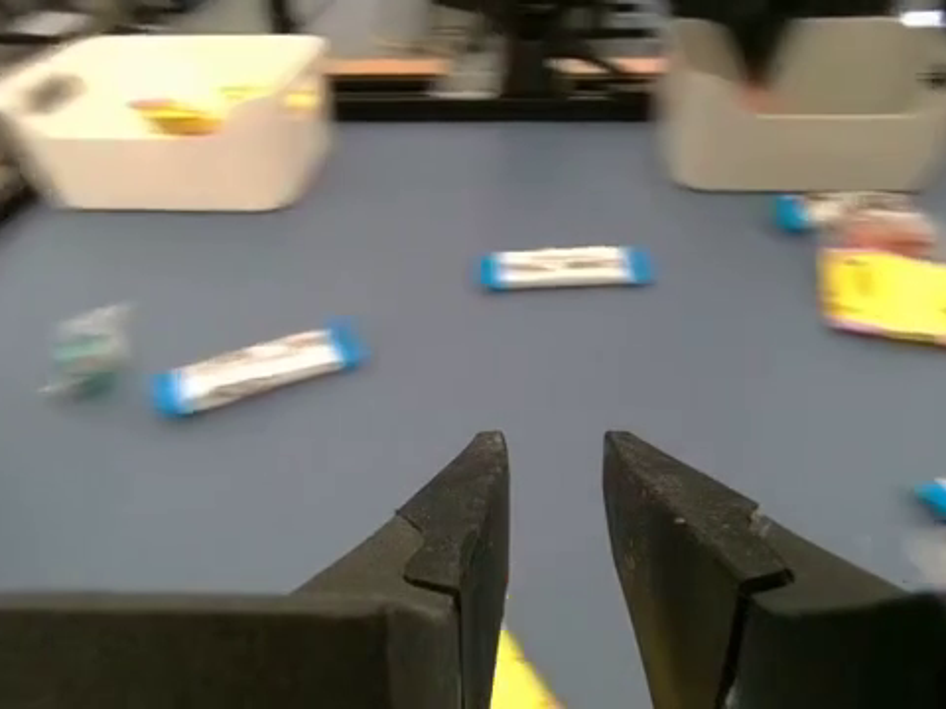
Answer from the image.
Which half of the picture (right or left) would you mask so that the slim blue-and-white candy bar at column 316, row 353 stays visible?
Answer:
Right
If the slim blue-and-white candy bar were pushed farther away from the gripper in the camera view, which side of the gripper would it end up on, right or left?
Answer:
Left
